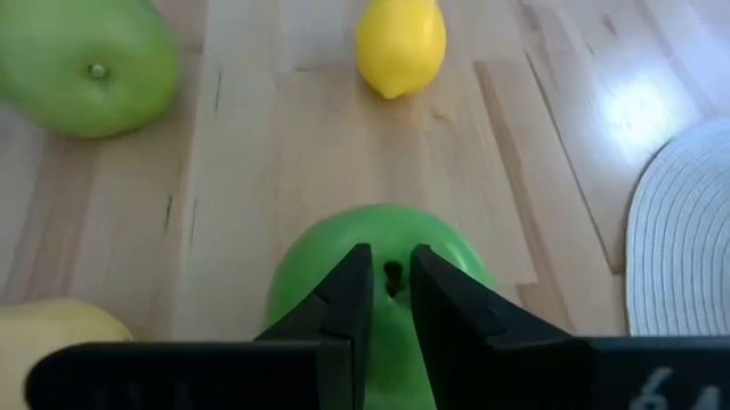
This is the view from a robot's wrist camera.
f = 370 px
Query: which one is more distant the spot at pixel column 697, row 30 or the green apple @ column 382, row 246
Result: The spot at pixel column 697, row 30, by depth.
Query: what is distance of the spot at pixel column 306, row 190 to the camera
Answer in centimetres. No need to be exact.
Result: Maybe 20 cm.
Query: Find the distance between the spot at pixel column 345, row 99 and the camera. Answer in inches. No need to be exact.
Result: The camera is 9 in from the spot at pixel column 345, row 99.
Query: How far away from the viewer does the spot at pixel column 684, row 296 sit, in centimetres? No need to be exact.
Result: Somewhere near 20 cm.
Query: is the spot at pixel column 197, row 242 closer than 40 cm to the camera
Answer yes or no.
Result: Yes.
